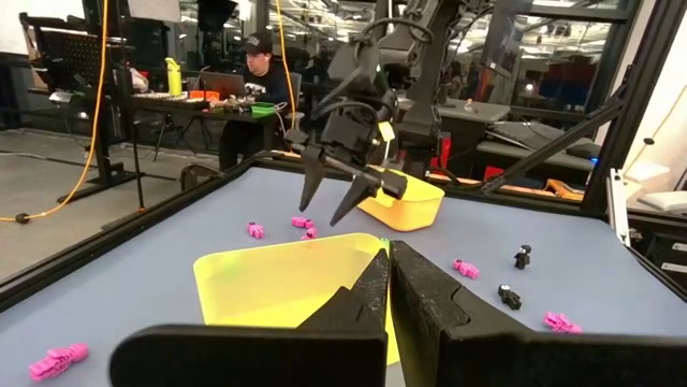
Is it the surface at column 302, row 169 or the surface at column 52, row 317 that's closer to the camera?
A) the surface at column 302, row 169 B) the surface at column 52, row 317
B
Distance from camera to the surface at column 67, row 217: does it exceed 5 m?
A) Yes B) No
B
What's the 3D distance the surface at column 52, row 317 to the surface at column 140, row 49?
A) 1.944 m B) 3.520 m
B
For this image, determine the depth of the surface at column 552, row 244.
A) 1.012 m B) 3.240 m C) 0.565 m D) 1.810 m
C
Camera distance of the surface at column 195, row 40?
A) 3.388 m B) 1.937 m C) 1.107 m
A
Camera distance of the surface at column 467, row 251?
A) 0.764 m B) 0.514 m
B
What is the Euclidean distance between the surface at column 302, row 169 and the surface at column 467, row 251?
A) 0.743 m B) 0.235 m C) 0.418 m
C
